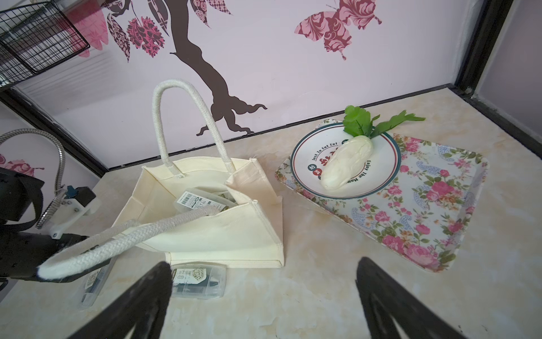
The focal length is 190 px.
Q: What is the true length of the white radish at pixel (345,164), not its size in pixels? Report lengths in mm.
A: 120mm
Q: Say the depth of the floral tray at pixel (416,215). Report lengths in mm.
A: 289mm
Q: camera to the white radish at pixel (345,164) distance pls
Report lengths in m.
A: 0.332m
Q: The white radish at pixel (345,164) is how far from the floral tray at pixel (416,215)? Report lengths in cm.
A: 12.4cm
